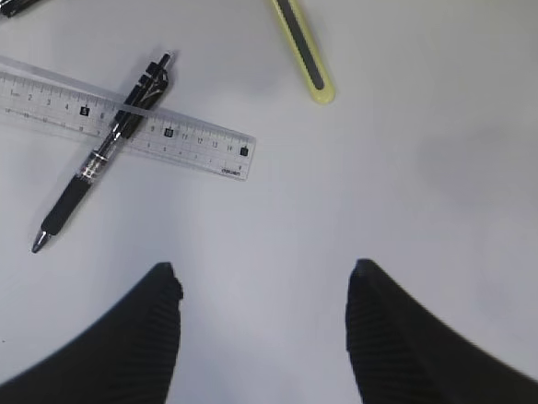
The alignment correction needed for the ruler in the gripper's own frame is 5.5 inches left and 0.2 inches up.
Straight-line range from the fingertips to the pen at 149,89: 7.5 inches.
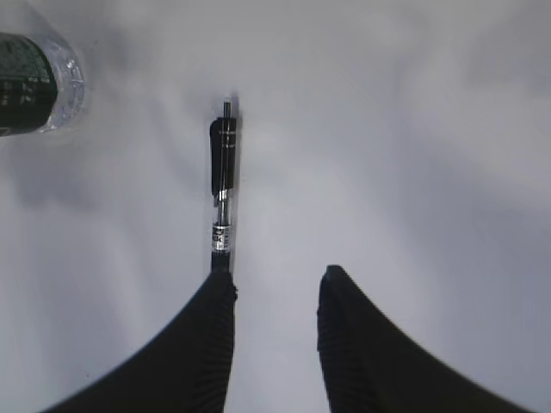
The alignment correction needed for the pen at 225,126 in the gripper's own frame is 1.0 inches left and 0.2 inches up.
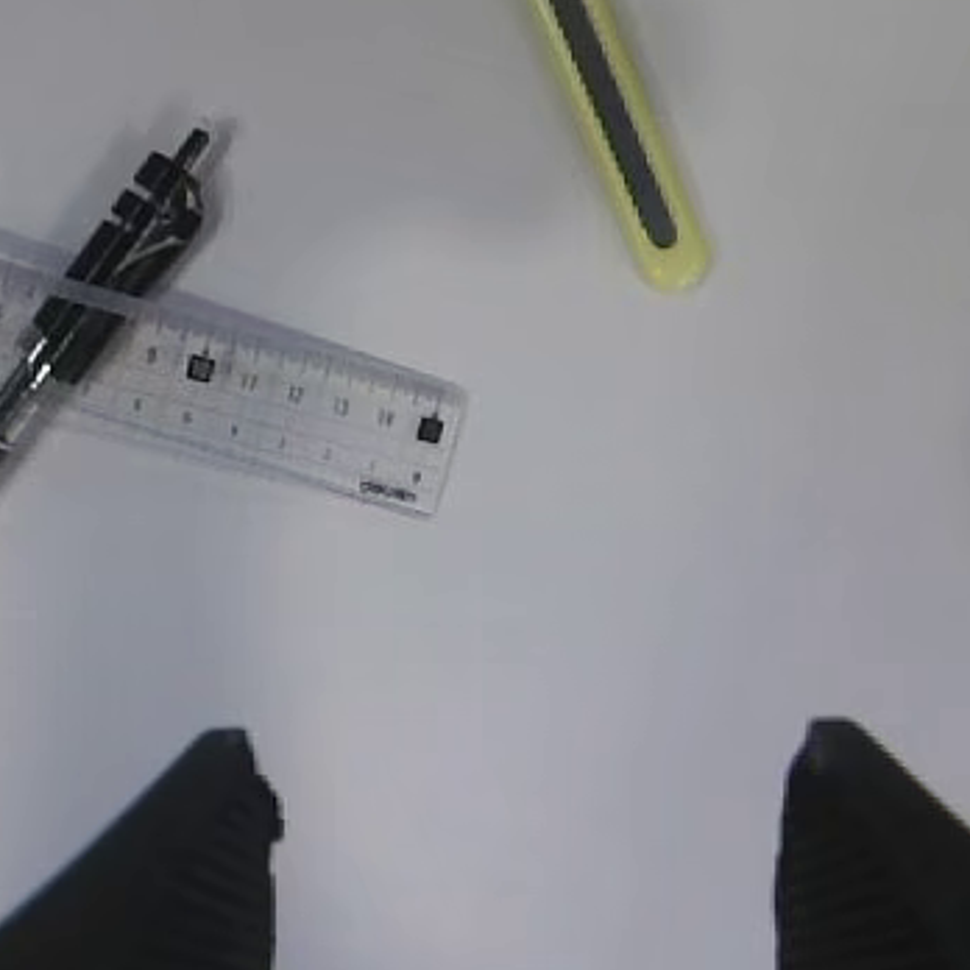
The alignment correction needed for the pen at 140,243 in the gripper's own frame is 2.9 inches left and 0.1 inches up.
